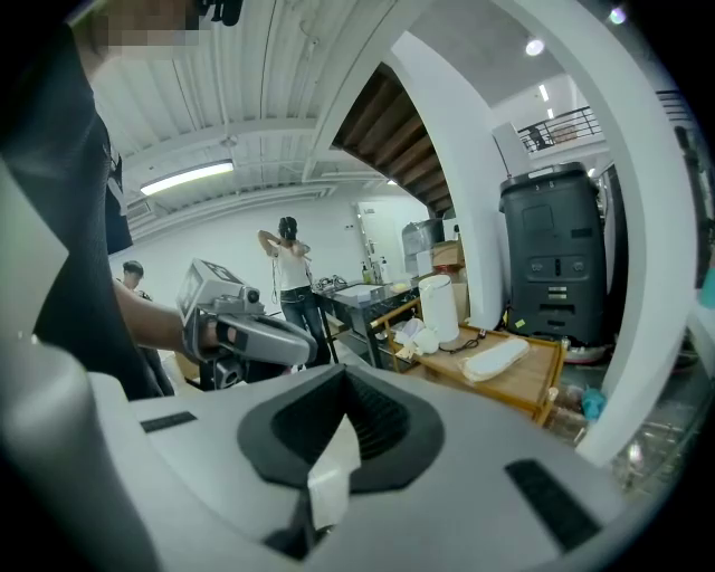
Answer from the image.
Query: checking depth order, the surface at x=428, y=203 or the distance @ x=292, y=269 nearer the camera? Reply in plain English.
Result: Checking the surface at x=428, y=203 against the distance @ x=292, y=269, the one with less depth is the distance @ x=292, y=269.
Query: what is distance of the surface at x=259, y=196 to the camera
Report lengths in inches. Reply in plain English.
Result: In this image, the depth of the surface at x=259, y=196 is roughly 93.0 inches.
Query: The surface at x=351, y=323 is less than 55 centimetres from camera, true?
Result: no
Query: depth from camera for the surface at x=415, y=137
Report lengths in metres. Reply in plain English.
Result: Measured from the camera, the surface at x=415, y=137 is 1.589 metres away.
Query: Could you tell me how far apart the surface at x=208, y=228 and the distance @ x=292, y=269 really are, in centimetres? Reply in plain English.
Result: Measured point to point, the surface at x=208, y=228 and the distance @ x=292, y=269 are 240.0 centimetres apart.
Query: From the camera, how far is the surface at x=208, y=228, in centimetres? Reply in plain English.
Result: The distance from the camera to the surface at x=208, y=228 is 242.8 centimetres.
